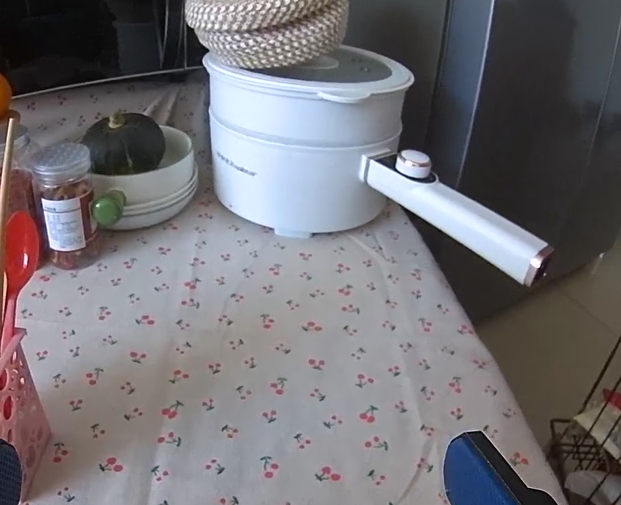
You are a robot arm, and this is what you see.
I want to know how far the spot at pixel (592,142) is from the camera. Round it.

88 cm

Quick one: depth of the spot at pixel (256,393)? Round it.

38 cm

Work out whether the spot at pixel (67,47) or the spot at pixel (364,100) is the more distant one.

the spot at pixel (67,47)

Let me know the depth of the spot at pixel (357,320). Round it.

47 cm

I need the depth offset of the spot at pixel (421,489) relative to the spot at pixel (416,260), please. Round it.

-24 cm

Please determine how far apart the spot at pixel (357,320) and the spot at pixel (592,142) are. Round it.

73 cm

